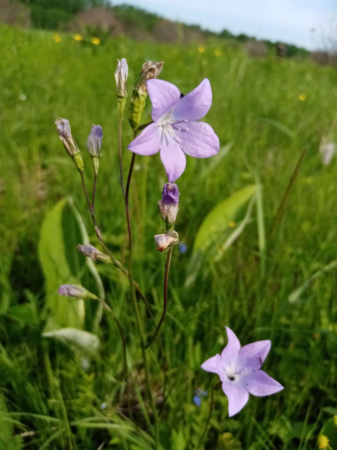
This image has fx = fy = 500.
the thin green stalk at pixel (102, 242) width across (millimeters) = 1
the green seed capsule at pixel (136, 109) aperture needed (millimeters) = 6
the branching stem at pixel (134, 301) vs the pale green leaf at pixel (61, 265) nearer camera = branching stem
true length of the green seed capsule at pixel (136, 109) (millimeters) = 13
